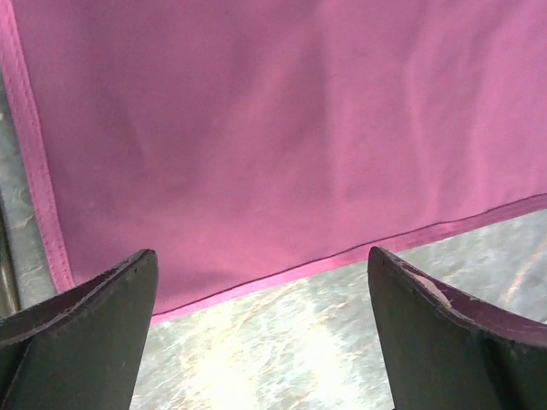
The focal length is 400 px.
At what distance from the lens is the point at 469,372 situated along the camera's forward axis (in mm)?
76

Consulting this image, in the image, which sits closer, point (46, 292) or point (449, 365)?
point (449, 365)

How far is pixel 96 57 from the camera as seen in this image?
5.69 inches

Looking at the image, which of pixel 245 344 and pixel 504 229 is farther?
pixel 504 229

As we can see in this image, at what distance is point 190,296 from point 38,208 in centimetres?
8.4

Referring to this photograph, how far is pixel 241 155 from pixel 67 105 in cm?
7.6

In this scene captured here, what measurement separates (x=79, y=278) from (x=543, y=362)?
0.17 m

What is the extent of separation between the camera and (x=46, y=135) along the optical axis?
0.477ft

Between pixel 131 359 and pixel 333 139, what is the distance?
0.474 ft

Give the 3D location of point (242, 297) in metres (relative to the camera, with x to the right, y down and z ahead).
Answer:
(-0.017, 0.051, 0.218)

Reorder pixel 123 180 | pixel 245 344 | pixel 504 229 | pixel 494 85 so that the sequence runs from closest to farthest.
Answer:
1. pixel 123 180
2. pixel 245 344
3. pixel 494 85
4. pixel 504 229

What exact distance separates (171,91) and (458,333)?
0.14 m

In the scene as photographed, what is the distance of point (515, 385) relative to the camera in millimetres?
62

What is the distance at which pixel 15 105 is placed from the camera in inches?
5.41

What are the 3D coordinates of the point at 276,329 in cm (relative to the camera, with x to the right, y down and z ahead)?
(0.2, 7.6, 24.0)

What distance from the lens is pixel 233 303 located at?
0.712 ft

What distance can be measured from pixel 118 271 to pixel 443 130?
0.702 feet

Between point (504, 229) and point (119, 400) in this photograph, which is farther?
point (504, 229)

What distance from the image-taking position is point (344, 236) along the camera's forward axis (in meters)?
0.24

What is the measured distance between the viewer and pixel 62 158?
0.494 ft

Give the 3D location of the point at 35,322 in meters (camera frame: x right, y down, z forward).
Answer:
(-0.050, 0.025, 0.081)

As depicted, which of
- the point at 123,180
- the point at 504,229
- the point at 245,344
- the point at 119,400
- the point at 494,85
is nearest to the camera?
the point at 119,400

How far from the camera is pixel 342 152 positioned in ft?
0.71
